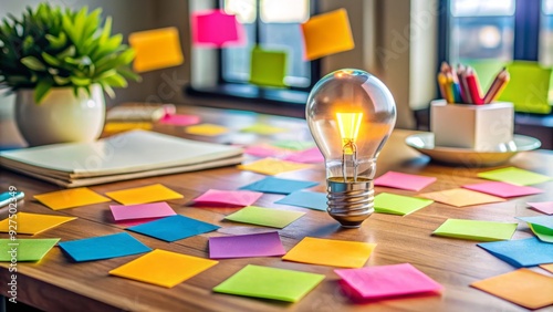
Prompt: From this vantage point, how far off is the white saucer located at (470,154)? A rough figure will do. Tell me briefly.
Response: Depth: 1262 millimetres.

Prompt: How far back from the lens is the blue sticky note located at (103,247)? A rough figure will do. Tell me briefly.
Response: Estimated at 984 millimetres.

Prompt: Quick one: depth of the pink sticky note located at (387,281)? A rough figure will do. Tell me briefly.
Response: Maybe 880 millimetres.

Prompt: distance from camera to the yellow sticky note located at (163,268)? A rough figure will do. Answer in a sentence.
Response: The depth is 929 millimetres.

Prompt: Of the two, the white ceramic pot located at (60,115) and the green sticky note located at (270,283), which one is farther back? Tell me briefly.
Response: Looks like the white ceramic pot.

Prompt: Estimate how far from the lens the spot at pixel (275,70) is. A rough figure will do. Answer in a sentence.
Response: That's 1747 millimetres.

Prompt: What is the depth value of the spot at pixel (81,176)? A rough figure will do. Tell me briefly.
Response: Depth: 1225 millimetres.

